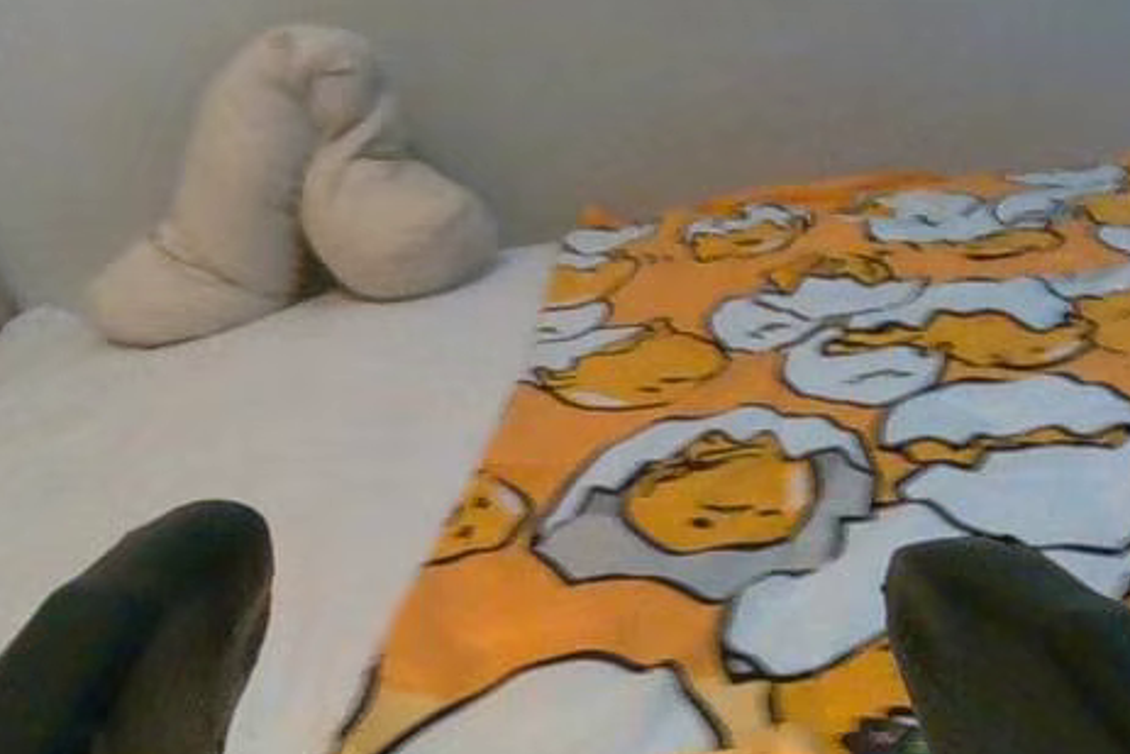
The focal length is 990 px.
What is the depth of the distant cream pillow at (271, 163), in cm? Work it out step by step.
Real size ≈ 27.2 cm
Opposite edges: (249, 42), (297, 296)
Apparent size = sqrt((297 - 249)^2 + (296 - 42)^2) = 258 px
Distance from the camera = focal length * real size / apparent size = 990 * 27.2 / 258 = 104.4 cm
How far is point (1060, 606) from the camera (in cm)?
7.8
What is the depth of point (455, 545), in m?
0.55
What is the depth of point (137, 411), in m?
0.90
